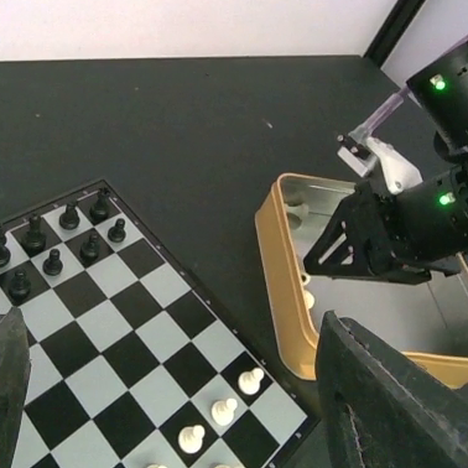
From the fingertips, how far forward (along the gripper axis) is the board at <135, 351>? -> The board at <135, 351> is 19.3 centimetres ahead.
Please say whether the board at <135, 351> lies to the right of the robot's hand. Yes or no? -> No
